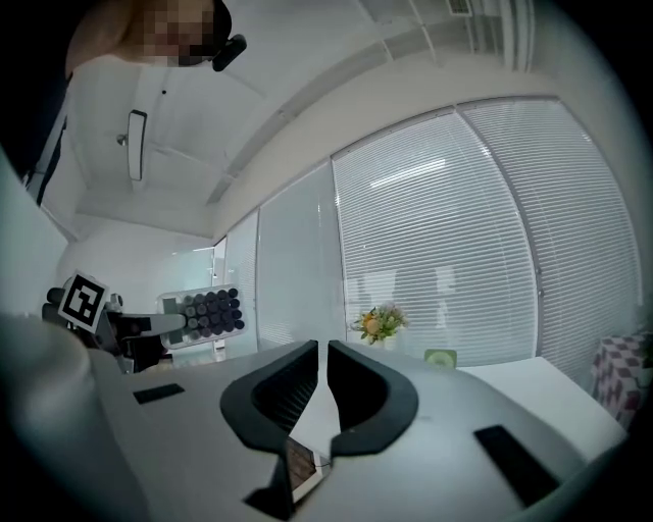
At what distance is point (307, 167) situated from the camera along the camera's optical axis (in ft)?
4.09

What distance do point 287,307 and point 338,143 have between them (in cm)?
141.2

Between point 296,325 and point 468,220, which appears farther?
point 296,325

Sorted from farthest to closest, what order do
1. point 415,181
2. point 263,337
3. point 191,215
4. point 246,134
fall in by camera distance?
point 191,215, point 246,134, point 263,337, point 415,181

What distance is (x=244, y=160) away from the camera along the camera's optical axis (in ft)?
6.47

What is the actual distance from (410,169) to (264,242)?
136.9cm

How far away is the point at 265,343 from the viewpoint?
1310mm

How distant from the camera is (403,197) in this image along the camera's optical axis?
780 millimetres

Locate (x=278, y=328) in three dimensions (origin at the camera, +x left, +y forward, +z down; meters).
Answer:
(0.418, 1.230, 0.578)

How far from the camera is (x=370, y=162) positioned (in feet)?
3.00

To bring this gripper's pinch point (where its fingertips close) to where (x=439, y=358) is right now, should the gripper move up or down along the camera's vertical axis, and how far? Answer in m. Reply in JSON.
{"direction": "down", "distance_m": 0.317}

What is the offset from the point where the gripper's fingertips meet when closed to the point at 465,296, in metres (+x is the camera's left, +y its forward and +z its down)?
(-0.643, 0.450, 0.106)

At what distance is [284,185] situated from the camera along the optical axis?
1401 millimetres

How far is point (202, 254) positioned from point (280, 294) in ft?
7.08

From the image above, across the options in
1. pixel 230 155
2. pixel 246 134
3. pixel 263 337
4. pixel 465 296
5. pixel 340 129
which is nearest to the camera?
pixel 465 296

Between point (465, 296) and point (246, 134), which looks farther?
point (246, 134)

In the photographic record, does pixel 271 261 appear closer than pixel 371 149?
No

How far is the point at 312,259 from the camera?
1.10 meters

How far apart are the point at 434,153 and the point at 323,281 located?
1.06 metres

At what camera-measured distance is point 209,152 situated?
159.2 cm

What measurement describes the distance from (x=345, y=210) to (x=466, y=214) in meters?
0.70

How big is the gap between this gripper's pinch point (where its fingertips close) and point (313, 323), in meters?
1.00

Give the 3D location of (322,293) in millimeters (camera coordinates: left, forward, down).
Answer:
(26, 1021, 213)

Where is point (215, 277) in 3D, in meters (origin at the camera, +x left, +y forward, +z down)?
(1.847, 2.239, 0.272)

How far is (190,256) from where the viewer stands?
7.030ft

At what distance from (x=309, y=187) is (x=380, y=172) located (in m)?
0.60

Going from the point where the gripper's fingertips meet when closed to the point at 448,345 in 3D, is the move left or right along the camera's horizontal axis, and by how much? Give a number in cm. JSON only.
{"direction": "right", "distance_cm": 58.7}
